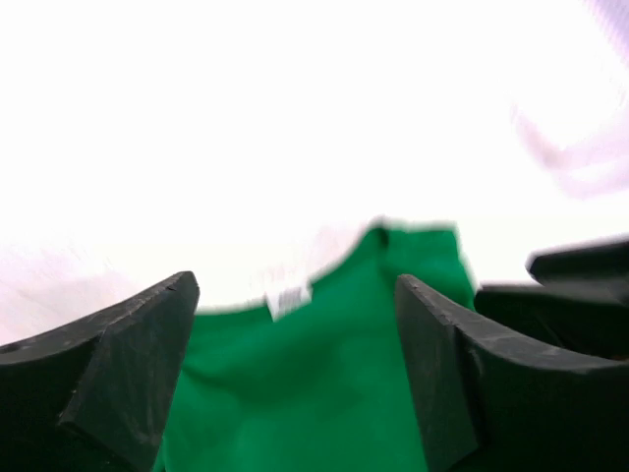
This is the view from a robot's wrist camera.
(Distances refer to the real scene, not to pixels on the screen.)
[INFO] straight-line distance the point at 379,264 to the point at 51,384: 24 cm
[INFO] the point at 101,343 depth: 8 cm
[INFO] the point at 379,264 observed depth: 28 cm
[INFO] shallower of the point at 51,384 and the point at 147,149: The point at 51,384
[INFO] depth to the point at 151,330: 11 cm
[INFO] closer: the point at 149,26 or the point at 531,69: The point at 149,26
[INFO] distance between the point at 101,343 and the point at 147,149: 23 cm
